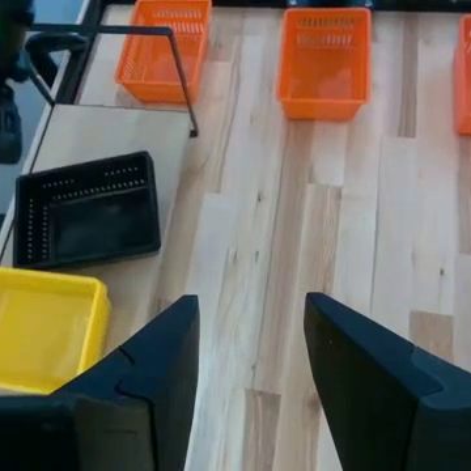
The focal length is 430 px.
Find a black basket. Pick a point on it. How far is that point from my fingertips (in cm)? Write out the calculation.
Where the fingertips would meet: at (251, 314), depth: about 11.0 cm
Black basket: at (87, 204), depth: about 53.0 cm
Ahead = object depth - fingertip depth = 53.0 - 11.0 = 42.0 cm
Right of the fingertips: about -16.7 cm
Down from the fingertips: about -6.3 cm
Straight-line distance = sqrt(ahead^2 + right^2 + down^2) = sqrt(42.0^2 + (-16.7)^2 + (-6.3)^2) = 45.6 cm
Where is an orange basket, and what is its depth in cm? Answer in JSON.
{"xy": [322, 87], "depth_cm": 59.2}
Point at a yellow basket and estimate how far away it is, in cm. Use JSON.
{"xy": [29, 315], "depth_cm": 46.8}
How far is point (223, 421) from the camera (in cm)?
46.6
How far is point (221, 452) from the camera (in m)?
0.456
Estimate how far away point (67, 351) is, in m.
0.457
